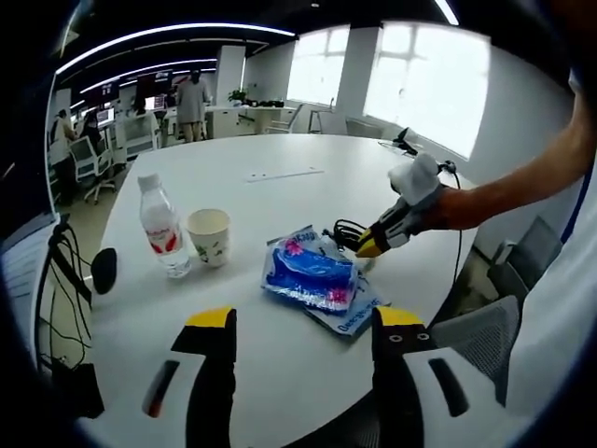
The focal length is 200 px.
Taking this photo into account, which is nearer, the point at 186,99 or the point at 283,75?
the point at 186,99

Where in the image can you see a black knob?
[101, 273]

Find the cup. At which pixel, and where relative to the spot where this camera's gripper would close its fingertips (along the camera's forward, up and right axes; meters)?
[206,238], offset (0.132, 0.029, -0.137)

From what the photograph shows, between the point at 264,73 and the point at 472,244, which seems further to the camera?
the point at 264,73

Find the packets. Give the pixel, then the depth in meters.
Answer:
[312, 275], 0.284 meters

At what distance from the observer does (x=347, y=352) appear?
0.22 m

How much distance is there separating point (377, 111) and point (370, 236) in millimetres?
3035

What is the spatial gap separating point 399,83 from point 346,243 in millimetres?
2956

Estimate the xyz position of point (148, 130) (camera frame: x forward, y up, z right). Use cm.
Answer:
(164.7, 114.7, -191.8)

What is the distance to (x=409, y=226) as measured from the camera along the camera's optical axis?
0.870 feet

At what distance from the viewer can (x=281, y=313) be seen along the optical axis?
0.26 metres

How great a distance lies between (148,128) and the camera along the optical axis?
1633 millimetres

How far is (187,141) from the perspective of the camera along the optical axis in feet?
7.64

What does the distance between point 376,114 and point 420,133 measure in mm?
798

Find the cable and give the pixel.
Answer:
[346,231]

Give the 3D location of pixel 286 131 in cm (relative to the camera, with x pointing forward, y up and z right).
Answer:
(242.7, 123.3, -23.7)

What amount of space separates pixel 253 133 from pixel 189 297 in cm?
417.1

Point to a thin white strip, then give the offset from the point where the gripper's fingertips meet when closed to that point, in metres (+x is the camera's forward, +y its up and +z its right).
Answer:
(277,174), offset (0.513, 0.215, -0.087)

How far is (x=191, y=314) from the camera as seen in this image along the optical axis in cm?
22.9

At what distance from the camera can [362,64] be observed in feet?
7.79

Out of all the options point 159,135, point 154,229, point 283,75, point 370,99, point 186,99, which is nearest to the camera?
point 154,229

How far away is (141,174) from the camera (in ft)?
1.76
